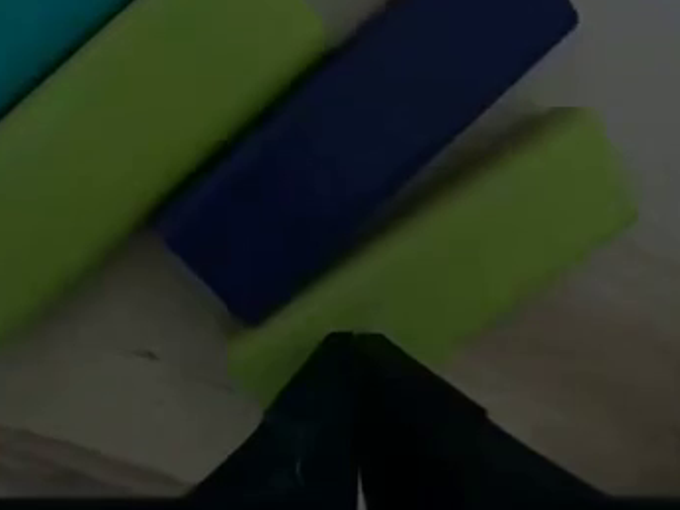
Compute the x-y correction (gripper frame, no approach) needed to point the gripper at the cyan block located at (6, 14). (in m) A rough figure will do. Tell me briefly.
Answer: Just 0.05 m left and 0.05 m up.
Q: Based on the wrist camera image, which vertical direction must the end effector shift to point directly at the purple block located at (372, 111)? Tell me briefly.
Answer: Up, in its own frame.
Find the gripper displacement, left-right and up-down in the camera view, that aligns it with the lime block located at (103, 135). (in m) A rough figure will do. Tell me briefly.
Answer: Jog 0.04 m left and 0.04 m up.
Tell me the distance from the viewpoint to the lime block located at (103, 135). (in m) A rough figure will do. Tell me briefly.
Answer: Maybe 0.10 m.
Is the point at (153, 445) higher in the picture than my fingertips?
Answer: No.
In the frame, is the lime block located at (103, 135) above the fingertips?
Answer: Yes.
